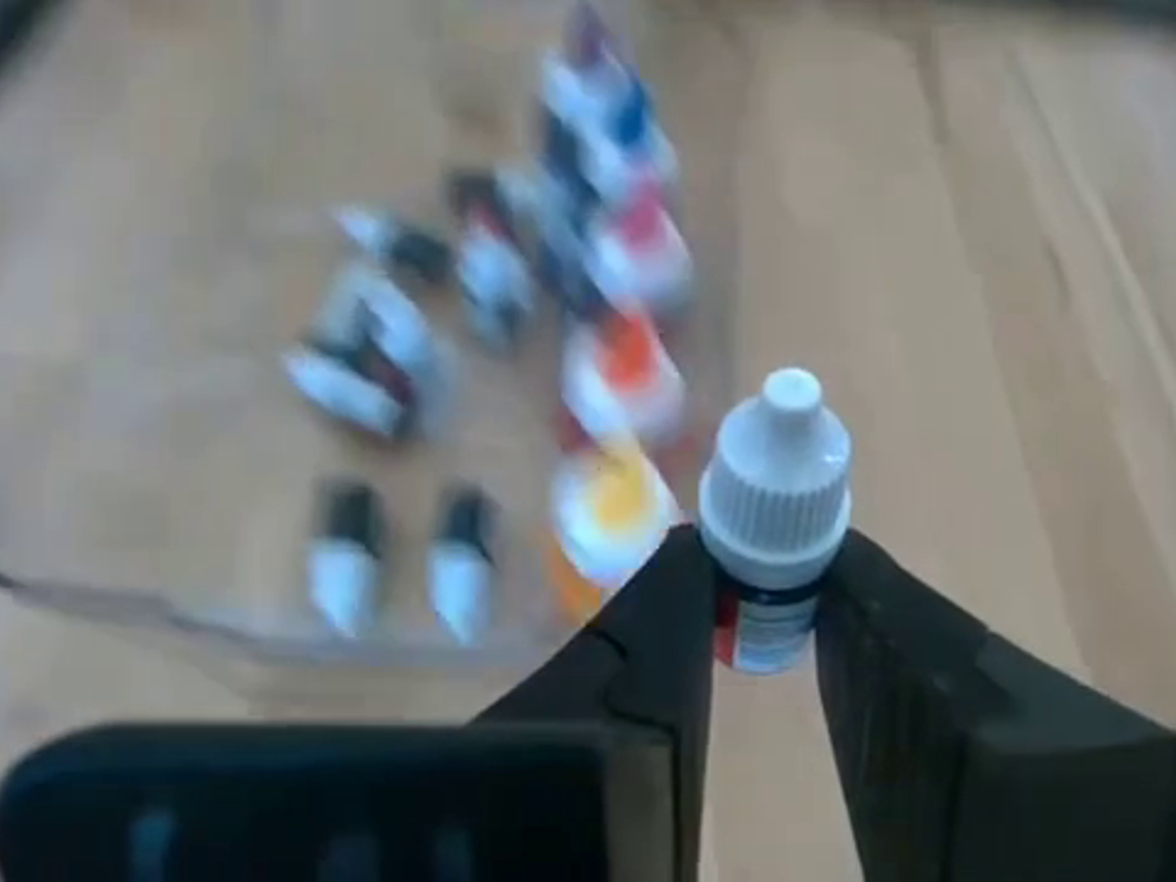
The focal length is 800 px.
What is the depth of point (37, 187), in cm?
33.2
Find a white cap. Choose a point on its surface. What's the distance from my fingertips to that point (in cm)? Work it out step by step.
Where the fingertips would meet: pixel (756, 575), depth: about 10.9 cm
White cap: pixel (772, 481), depth: about 8.5 cm
Forward = object depth - fingertip depth = 8.5 - 10.9 = -2.4 cm
Right of the fingertips: about -0.1 cm
Down from the fingertips: about -1.4 cm
Straight-line distance = sqrt(forward^2 + right^2 + down^2) = sqrt((-2.4)^2 + (-0.1)^2 + (-1.4)^2) = 2.8 cm
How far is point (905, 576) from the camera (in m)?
0.088
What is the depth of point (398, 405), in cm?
28.9
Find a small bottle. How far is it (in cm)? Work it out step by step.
Pixel: (349, 537)
Edges: (342, 635), (348, 481)
Span in the image = sqrt((348 - 342)^2 + (635 - 481)^2) = 154 px
Actual span: about 5.1 cm
Depth = focal length * actual span / span in the image = 800 * 5.1 / 154 = 26.5 cm
